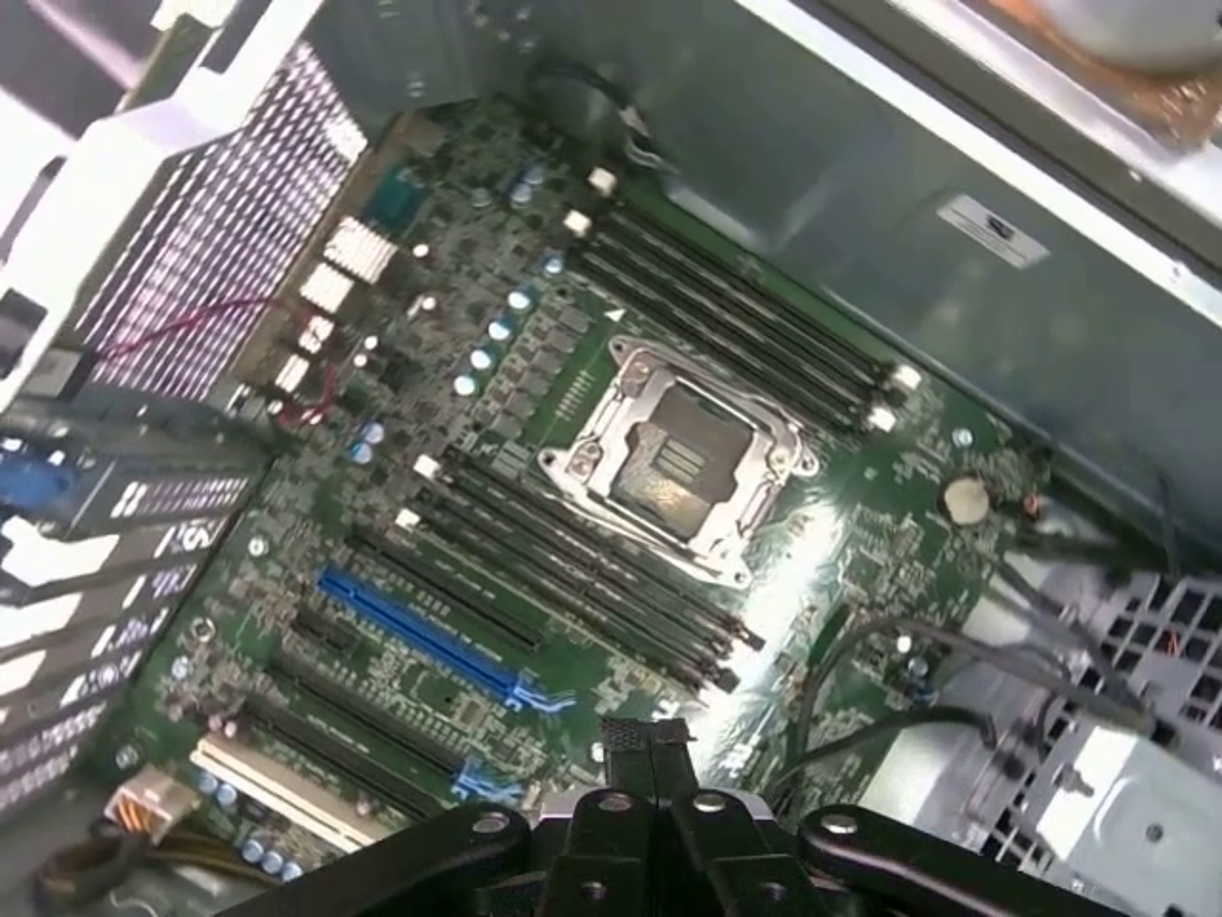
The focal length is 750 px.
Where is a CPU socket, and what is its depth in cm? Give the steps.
Location: (680, 463)
Endpoints: (593, 411), (767, 511)
Span in the image = sqrt((767 - 593)^2 + (511 - 411)^2) = 201 px
Actual span ≈ 8.5 cm
Depth = focal length * actual span / span in the image = 750 * 8.5 / 201 = 31.7 cm
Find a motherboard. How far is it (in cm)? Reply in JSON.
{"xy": [608, 472], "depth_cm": 31.0}
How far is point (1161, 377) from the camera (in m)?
0.227
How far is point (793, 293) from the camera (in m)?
0.324
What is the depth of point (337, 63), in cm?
22.1
